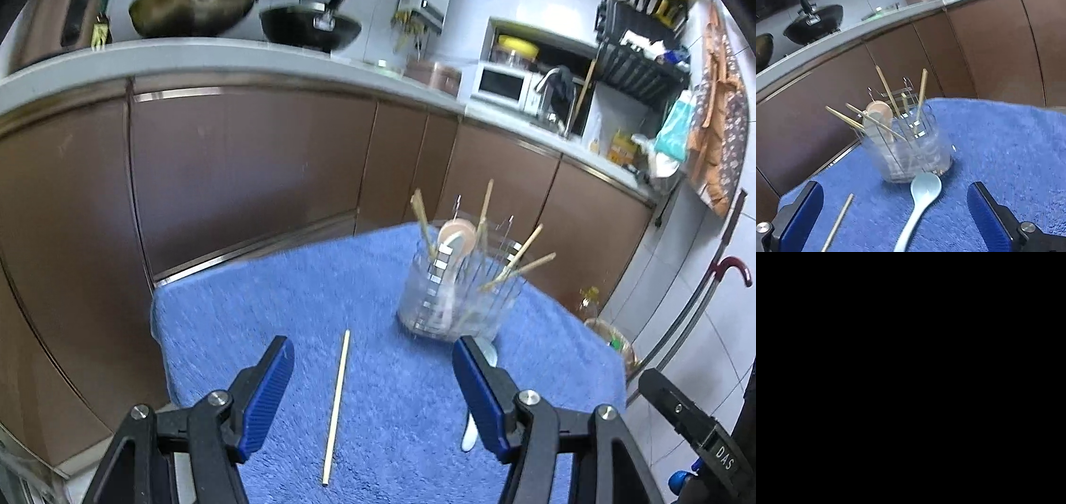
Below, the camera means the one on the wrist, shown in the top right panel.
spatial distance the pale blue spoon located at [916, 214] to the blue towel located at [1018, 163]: 0.184 m
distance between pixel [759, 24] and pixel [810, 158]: 0.927 m
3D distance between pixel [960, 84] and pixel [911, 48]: 0.403 m
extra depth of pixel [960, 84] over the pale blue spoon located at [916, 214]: 0.880 m
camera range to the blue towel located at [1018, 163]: 0.312 m
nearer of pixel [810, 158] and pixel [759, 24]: pixel [810, 158]
